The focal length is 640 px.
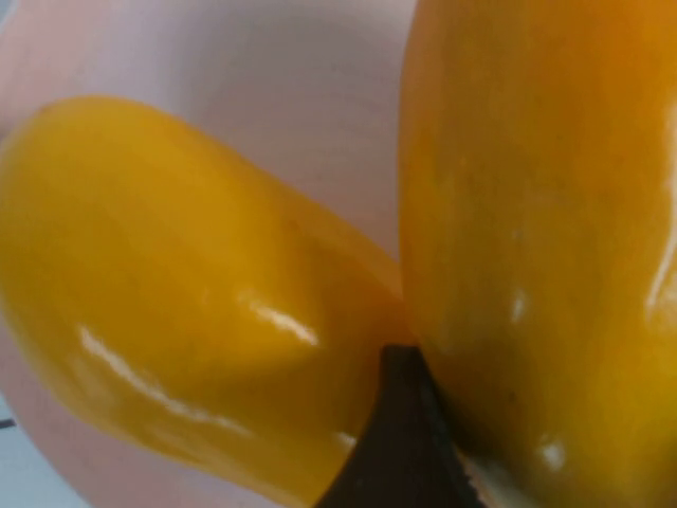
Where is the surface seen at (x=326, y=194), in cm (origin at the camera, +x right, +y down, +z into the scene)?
(-0.2, -1.8, 16.8)

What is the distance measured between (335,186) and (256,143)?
2.4 cm

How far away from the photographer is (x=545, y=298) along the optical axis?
0.080 meters

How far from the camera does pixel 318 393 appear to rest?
4.84 inches

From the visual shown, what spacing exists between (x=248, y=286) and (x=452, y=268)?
0.048 metres

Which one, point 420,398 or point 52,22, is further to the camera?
point 52,22

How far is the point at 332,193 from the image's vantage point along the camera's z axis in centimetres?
16.8

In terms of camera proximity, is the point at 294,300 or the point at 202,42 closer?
the point at 294,300

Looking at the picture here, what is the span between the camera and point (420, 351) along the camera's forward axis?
0.105 metres

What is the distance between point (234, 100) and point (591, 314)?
11.9cm

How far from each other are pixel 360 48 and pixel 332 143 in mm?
25

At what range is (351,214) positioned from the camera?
0.551 ft

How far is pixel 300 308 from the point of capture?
0.125 m

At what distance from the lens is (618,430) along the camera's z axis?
0.262 feet

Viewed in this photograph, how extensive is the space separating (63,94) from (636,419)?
0.520ft

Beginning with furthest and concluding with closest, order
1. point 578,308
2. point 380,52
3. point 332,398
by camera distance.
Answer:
point 380,52 → point 332,398 → point 578,308

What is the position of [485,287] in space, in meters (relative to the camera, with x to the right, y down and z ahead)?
(0.020, 0.003, 0.086)

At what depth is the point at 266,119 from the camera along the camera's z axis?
0.169 meters

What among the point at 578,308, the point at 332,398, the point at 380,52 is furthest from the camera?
the point at 380,52

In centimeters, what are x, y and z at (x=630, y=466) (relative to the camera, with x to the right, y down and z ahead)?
(3.8, 2.6, 8.2)

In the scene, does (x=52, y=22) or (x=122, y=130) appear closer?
(x=122, y=130)

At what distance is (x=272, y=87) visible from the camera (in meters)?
0.168

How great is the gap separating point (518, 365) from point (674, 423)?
0.019m
